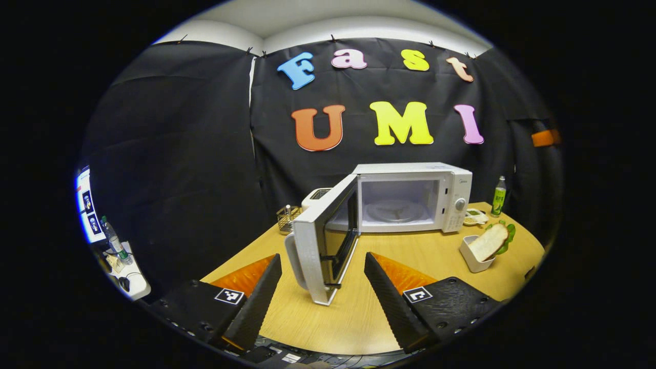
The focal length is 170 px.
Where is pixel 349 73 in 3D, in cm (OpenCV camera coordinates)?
(13.4, -74.9, 73.3)

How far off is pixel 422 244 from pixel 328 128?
0.750 metres

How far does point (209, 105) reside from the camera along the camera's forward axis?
1.939ft

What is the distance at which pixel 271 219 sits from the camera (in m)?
0.978

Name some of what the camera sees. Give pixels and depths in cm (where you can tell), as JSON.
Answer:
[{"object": "wire basket", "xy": [286, 217]}, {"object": "snack dish", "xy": [474, 217]}, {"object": "wooden bench", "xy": [425, 255], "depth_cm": 35.5}, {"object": "green bottle", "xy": [497, 196]}, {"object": "white microwave oven", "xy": [410, 197], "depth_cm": 61.8}, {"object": "toaster", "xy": [317, 195]}]

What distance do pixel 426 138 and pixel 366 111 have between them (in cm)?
37.3

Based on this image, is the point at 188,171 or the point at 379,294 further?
the point at 188,171

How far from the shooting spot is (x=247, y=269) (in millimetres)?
102

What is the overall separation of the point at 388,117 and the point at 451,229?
686 millimetres

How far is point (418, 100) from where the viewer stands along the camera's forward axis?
27.61 inches

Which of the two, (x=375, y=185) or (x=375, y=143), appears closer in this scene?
(x=375, y=185)

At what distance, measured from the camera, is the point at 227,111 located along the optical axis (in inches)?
27.22

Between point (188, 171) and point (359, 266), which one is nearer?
point (359, 266)

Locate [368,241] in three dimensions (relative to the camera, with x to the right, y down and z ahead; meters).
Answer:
(0.132, 0.198, 0.483)

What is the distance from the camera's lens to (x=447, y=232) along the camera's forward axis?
0.433 metres

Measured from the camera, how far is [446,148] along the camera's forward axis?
0.710 metres

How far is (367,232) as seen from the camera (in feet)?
1.731

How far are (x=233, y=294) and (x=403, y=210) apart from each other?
0.628m
